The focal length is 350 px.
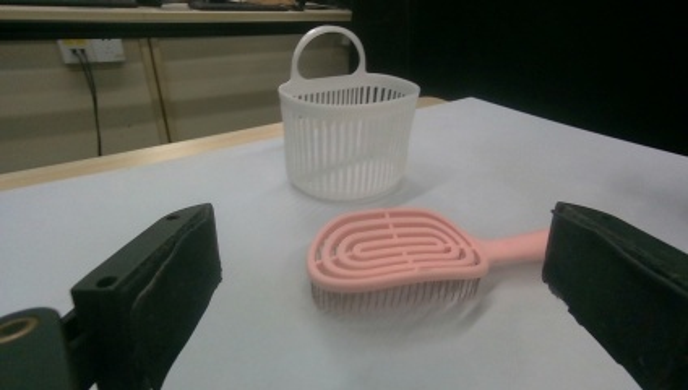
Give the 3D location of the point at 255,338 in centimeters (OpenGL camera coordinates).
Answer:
(-5.0, -8.2, -19.9)

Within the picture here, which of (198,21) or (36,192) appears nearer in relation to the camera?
(36,192)

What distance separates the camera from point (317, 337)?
20.2cm

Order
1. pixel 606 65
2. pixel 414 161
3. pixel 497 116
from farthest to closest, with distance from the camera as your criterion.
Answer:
pixel 606 65 → pixel 497 116 → pixel 414 161

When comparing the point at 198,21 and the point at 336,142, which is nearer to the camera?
the point at 336,142

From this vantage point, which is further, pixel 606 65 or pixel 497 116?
pixel 606 65

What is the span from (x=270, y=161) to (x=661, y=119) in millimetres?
941

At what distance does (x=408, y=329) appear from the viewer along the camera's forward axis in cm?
21.0

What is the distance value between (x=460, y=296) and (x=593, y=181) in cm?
27.7

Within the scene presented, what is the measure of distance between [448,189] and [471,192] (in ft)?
0.07

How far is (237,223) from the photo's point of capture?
291mm

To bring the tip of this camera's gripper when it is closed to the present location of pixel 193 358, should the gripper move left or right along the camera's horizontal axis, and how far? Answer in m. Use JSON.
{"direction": "left", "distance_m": 0.090}

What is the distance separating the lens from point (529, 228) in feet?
1.01

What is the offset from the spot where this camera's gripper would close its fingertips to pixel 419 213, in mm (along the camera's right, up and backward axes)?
(45, -7, -143)

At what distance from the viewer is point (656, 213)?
0.34 m

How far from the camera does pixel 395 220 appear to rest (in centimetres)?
24.5

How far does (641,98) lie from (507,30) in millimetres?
484

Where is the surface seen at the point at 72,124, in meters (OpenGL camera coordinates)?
(-0.922, 0.238, -1.185)

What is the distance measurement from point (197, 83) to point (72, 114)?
1.436 ft

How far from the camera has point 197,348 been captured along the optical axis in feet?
0.62

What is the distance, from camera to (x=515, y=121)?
0.57 m

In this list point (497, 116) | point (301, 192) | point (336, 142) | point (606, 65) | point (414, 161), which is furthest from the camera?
point (606, 65)

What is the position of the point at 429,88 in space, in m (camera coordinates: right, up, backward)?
(0.385, 0.472, -1.568)

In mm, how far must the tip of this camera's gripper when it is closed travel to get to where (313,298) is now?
130

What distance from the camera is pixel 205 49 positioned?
53.87 inches

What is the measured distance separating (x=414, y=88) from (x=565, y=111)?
90.3 cm

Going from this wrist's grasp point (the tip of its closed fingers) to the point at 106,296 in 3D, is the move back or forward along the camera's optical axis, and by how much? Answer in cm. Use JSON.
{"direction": "back", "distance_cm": 5.7}
